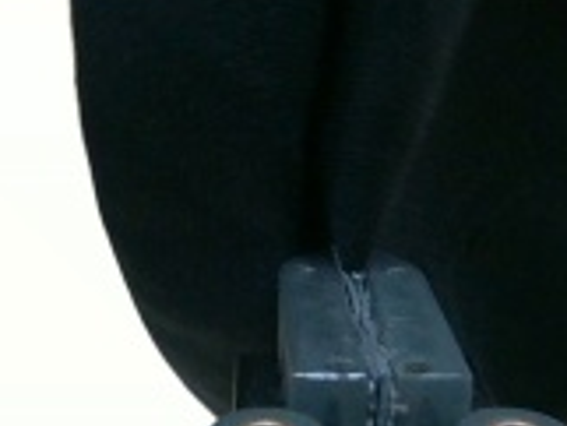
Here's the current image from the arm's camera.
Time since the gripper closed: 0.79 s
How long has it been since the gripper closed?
0.79 s

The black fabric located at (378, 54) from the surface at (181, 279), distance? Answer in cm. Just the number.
4.7

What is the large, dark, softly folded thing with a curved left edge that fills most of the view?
It looks like a piece of black fabric.

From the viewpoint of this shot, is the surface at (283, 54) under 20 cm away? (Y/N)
Y

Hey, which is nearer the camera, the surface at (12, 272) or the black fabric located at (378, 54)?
black fabric located at (378, 54)

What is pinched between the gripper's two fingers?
Dark cloth

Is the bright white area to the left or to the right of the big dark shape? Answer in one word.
Left

